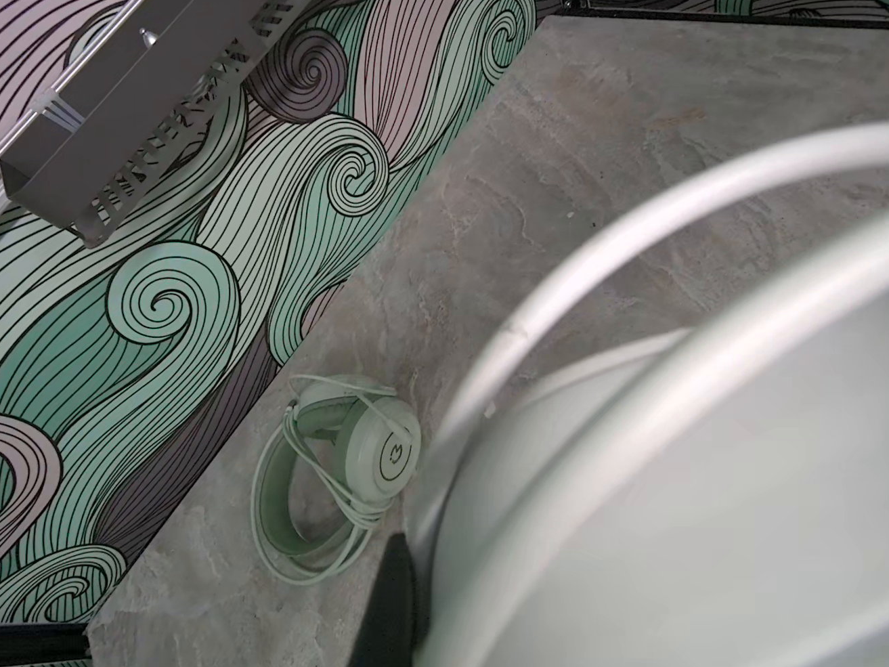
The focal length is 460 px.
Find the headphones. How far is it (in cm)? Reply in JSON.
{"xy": [351, 412], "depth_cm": 46.7}
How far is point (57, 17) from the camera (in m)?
0.408
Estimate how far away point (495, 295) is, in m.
0.568
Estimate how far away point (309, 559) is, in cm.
49.2
